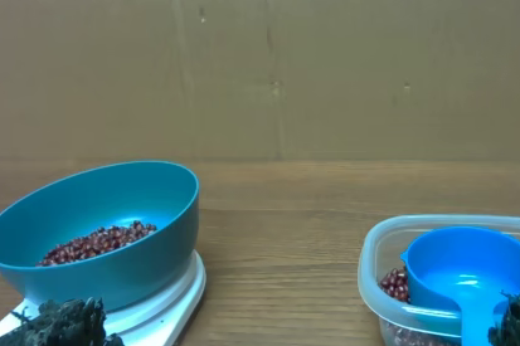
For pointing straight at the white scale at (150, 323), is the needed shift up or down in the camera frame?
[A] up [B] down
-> B
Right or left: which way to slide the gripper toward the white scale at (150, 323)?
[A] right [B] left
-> B
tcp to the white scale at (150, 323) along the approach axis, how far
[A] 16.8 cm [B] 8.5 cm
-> A
